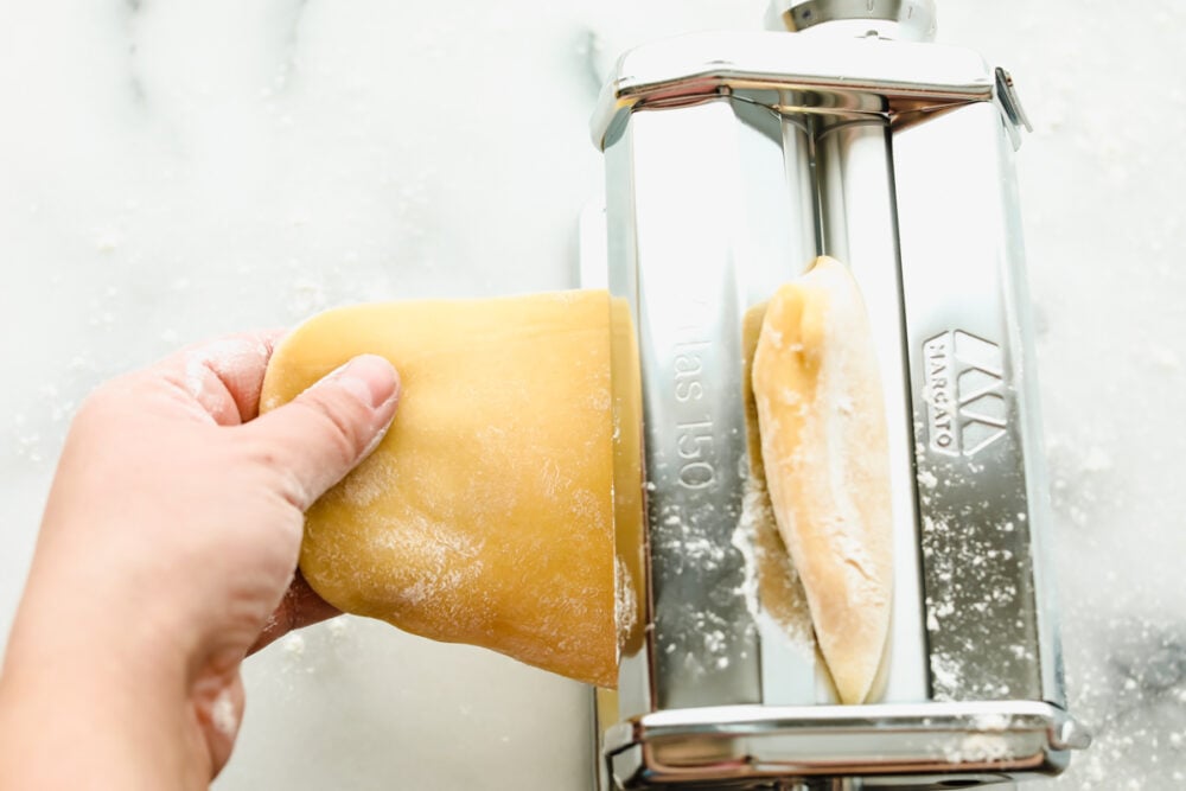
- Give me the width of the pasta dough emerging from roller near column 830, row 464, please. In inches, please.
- 1.3 inches.
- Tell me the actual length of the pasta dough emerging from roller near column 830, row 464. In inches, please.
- 4.8 inches.
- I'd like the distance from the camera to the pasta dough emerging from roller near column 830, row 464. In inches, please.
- 18.2 inches.
